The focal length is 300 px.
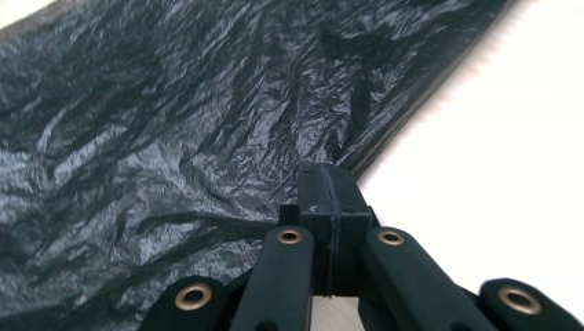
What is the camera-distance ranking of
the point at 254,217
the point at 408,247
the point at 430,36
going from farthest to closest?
1. the point at 430,36
2. the point at 254,217
3. the point at 408,247

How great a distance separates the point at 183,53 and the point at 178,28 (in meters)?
0.022

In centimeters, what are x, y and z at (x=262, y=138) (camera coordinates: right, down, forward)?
(-1.3, -1.2, 13.8)

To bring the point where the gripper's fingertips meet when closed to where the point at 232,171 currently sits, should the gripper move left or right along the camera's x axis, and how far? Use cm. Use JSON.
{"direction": "left", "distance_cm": 3.4}

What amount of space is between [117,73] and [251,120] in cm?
9.0

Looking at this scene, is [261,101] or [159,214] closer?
[159,214]

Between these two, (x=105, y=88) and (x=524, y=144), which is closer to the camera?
(x=524, y=144)

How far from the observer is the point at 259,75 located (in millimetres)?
161

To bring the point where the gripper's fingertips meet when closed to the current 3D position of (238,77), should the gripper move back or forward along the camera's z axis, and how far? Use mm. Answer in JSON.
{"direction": "forward", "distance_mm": 50}

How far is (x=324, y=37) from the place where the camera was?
16.5 cm

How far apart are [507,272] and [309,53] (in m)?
0.134

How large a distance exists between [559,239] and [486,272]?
0.102ft

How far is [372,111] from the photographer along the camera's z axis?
13.1 cm

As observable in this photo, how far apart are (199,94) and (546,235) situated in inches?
6.61

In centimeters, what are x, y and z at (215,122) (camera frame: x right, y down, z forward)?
(-3.8, -2.1, 14.8)

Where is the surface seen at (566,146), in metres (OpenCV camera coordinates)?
(0.119, -0.008, 0.128)

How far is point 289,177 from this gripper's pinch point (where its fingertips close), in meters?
0.014

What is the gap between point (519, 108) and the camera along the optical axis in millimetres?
140

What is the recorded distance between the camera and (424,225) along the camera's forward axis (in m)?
0.123

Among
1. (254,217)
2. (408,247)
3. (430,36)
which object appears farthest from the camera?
(430,36)

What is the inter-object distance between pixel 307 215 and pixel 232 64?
0.120 meters

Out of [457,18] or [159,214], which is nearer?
[159,214]

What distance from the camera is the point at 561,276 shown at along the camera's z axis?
0.108m

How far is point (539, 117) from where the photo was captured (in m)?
0.136

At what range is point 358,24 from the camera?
0.548 ft

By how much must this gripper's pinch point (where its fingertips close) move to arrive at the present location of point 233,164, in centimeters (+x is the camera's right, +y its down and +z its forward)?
(-3.4, -0.7, 1.8)

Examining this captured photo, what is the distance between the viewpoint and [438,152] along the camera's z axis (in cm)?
13.6
